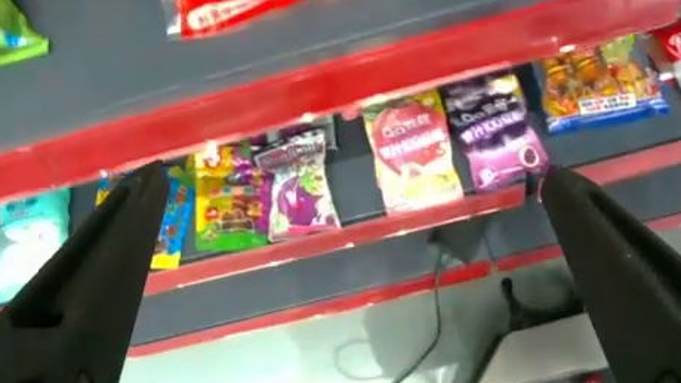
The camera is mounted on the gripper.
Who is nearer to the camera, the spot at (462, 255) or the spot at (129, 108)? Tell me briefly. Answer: The spot at (129, 108) is closer to the camera.
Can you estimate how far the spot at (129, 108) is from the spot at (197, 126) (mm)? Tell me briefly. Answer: The distance is about 47 millimeters.
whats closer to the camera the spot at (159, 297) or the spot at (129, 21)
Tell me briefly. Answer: The spot at (129, 21) is in front.
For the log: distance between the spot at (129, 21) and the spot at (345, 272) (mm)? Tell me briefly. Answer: About 821 millimeters, straight-line.
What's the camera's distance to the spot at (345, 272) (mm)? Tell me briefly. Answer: Looks like 1097 millimeters.
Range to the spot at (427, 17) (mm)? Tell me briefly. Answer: It's 320 millimeters away.
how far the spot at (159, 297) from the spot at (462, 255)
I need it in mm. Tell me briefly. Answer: Somewhere around 700 millimeters.
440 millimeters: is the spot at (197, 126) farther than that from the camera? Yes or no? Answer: No
